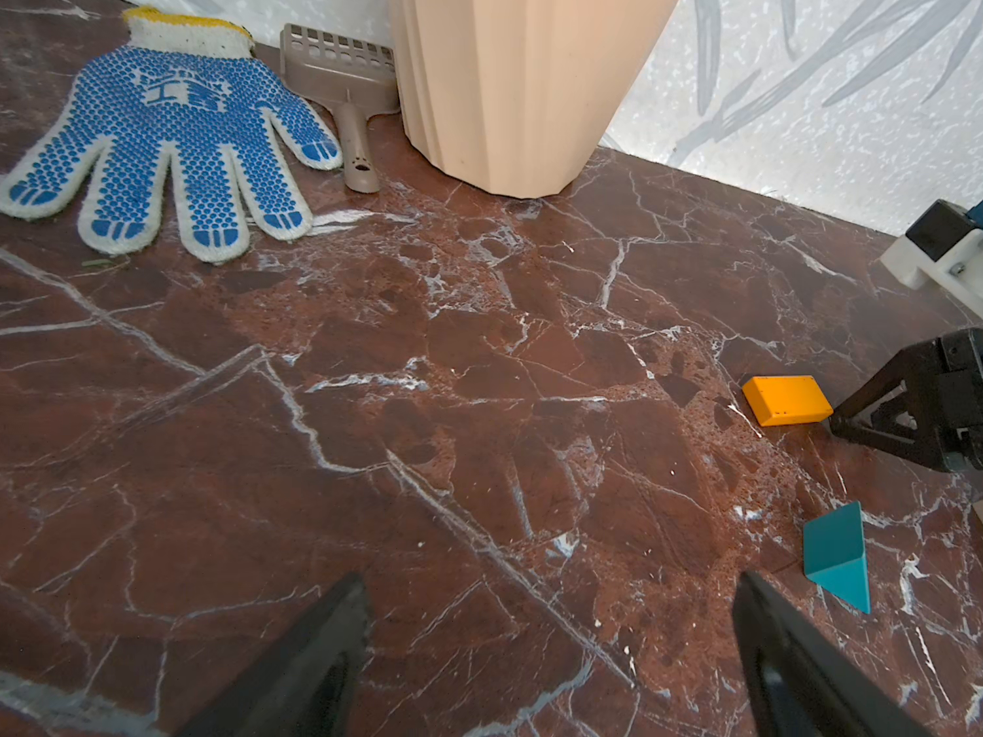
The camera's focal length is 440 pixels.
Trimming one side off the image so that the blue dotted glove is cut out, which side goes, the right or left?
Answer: left
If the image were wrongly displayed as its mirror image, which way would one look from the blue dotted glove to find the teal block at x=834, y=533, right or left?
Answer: left
